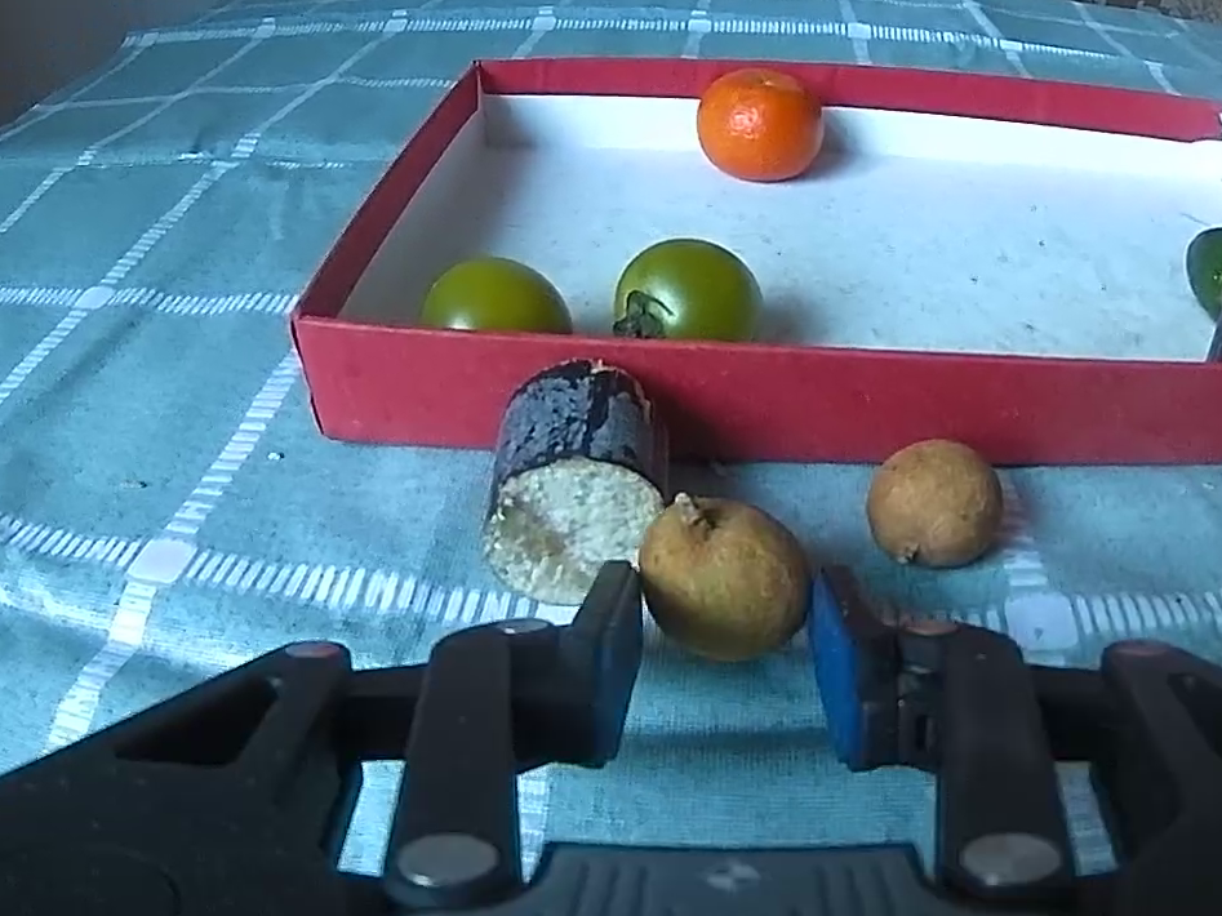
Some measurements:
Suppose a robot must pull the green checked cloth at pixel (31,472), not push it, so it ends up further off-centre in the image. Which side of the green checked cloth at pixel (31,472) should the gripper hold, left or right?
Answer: Left
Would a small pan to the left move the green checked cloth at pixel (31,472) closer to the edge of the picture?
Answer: No
